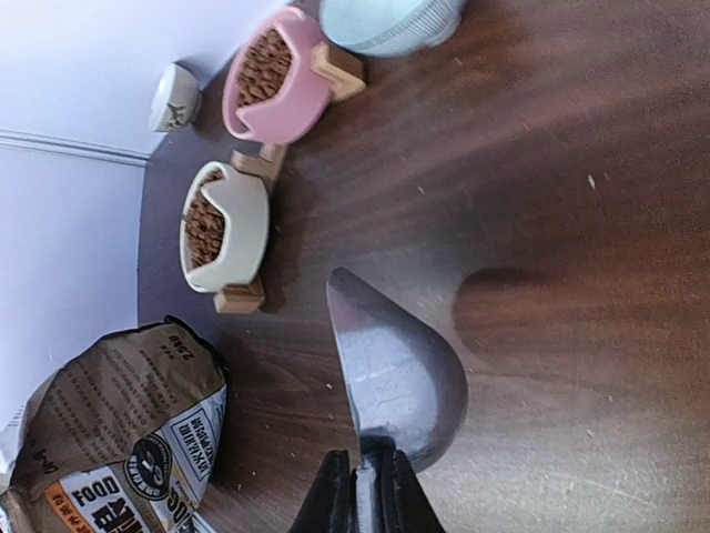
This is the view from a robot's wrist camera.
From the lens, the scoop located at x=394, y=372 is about 4.0 in away.
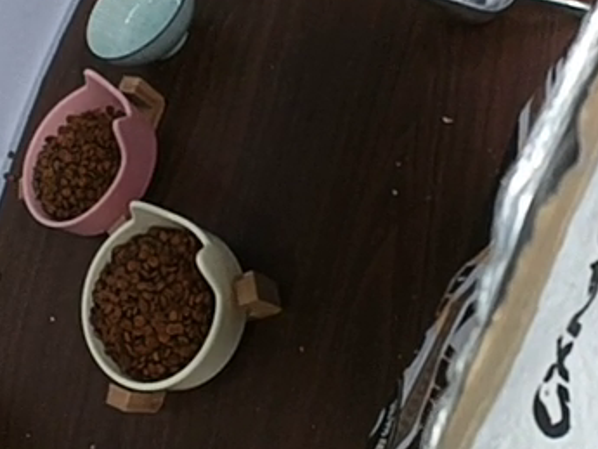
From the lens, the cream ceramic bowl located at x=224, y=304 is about 15.0 in away.
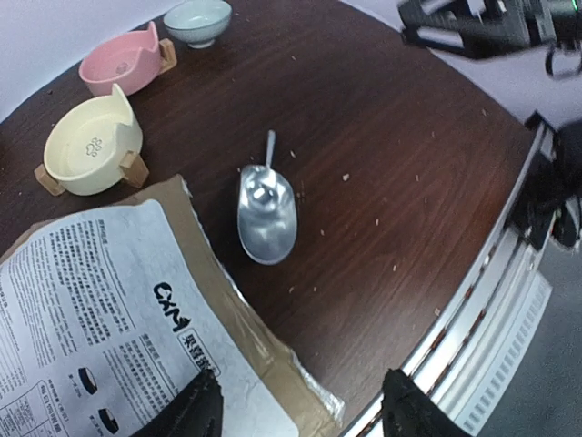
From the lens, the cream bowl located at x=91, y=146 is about 12.3 in away.
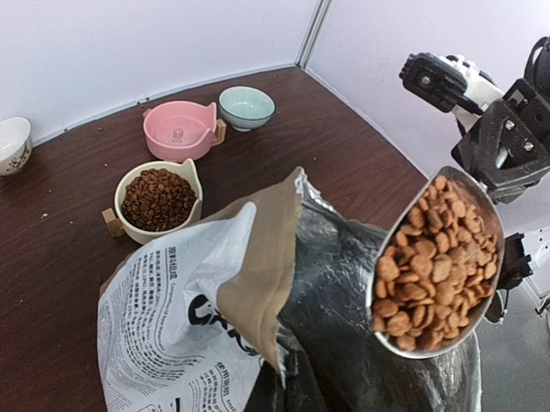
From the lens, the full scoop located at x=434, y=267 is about 3.9 in away.
